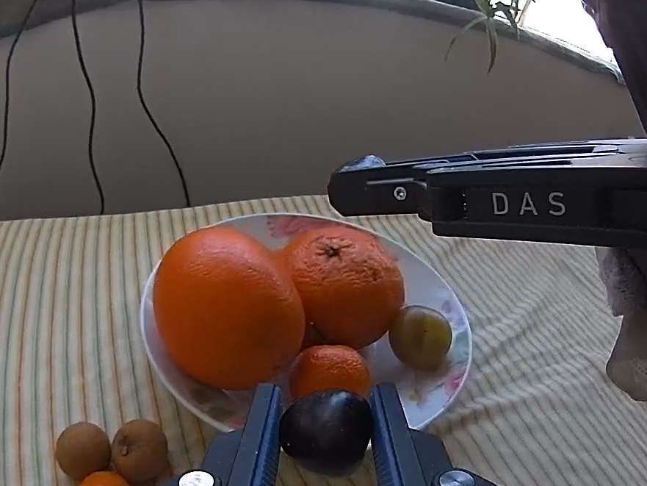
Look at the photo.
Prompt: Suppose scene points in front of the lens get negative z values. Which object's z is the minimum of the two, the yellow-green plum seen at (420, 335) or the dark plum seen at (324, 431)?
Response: the yellow-green plum

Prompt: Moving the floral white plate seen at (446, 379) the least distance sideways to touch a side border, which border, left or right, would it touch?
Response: right

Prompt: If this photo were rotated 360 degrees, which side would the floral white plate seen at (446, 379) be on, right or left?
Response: right

